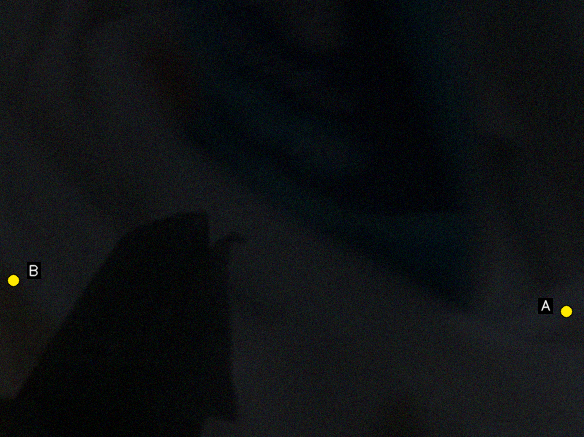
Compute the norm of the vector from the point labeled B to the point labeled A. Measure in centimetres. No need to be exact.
17 centimeters

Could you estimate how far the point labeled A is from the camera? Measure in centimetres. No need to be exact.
24 centimeters

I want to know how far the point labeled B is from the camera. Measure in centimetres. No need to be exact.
26 centimeters

